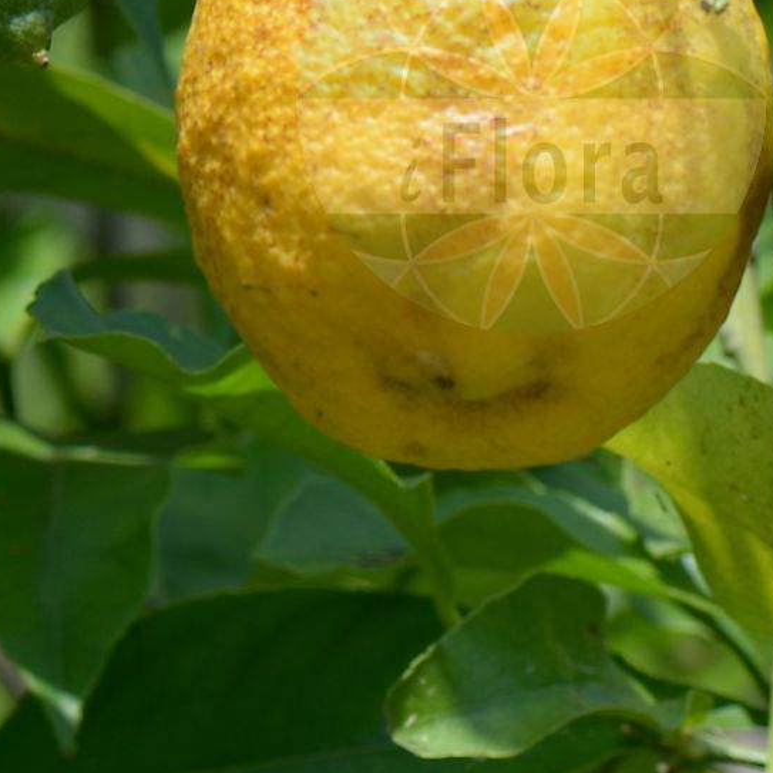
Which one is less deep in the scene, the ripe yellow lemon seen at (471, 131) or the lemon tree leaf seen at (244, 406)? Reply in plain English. The ripe yellow lemon is in front.
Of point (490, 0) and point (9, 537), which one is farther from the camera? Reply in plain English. Point (9, 537) is the farther one.
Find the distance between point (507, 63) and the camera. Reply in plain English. About 15.5 inches from the camera.
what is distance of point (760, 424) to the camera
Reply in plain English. The camera is 17.0 inches from point (760, 424).
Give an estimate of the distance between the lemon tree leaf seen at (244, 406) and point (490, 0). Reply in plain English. 4.4 inches
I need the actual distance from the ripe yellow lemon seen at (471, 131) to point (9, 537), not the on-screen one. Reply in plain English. I get 6.3 inches.
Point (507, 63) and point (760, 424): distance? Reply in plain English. My estimate is 2.7 inches.
